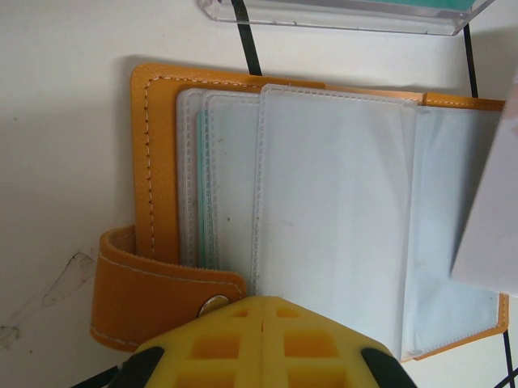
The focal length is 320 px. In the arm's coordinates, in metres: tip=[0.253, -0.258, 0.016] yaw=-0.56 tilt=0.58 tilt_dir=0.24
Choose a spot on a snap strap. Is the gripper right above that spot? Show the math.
Snap strap: at (154, 295)
Going straight down, the gripper lands at: (250, 301)
Error right in the image ≈ -0.031 m
Error up in the image ≈ 0.012 m
Image right, in the arm's axes = (cos(yaw), sin(yaw)) = (cos(-0.56), sin(-0.56)) = (0.847, -0.531)
Image up, in the arm's axes = (-sin(yaw), cos(yaw)) = (0.531, 0.847)
Move = error right · image right + error up · image up = -0.031 · (0.847, -0.531) + 0.012 · (0.531, 0.847) = (-0.020, 0.027) m
Target = tip + move = (0.253, -0.258) + (-0.020, 0.027) = (0.233, -0.231) m
Distance to move = √((-0.020)² + 0.027²) = 0.034 m
Lined up (within 0.02 m)? 0.034 ≥ 0.02, so no
